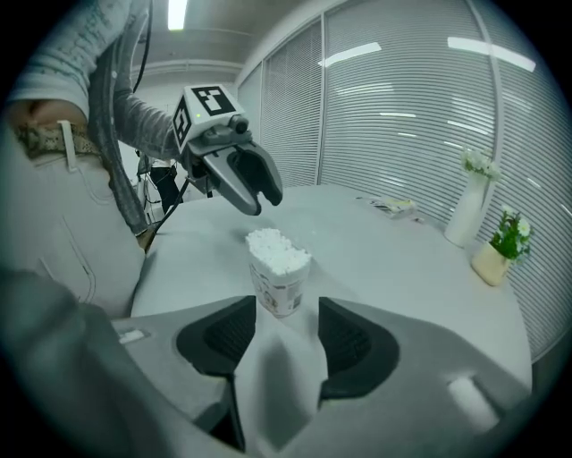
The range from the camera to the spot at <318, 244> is 10 inches.
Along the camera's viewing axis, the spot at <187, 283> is 7 inches out.
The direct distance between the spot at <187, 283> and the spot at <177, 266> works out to 2 inches.
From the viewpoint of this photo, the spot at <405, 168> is 24 inches away.
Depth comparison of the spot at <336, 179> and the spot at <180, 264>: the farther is the spot at <336, 179>.
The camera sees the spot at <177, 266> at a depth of 8 inches.
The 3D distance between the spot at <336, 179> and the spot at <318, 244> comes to 37 inches.
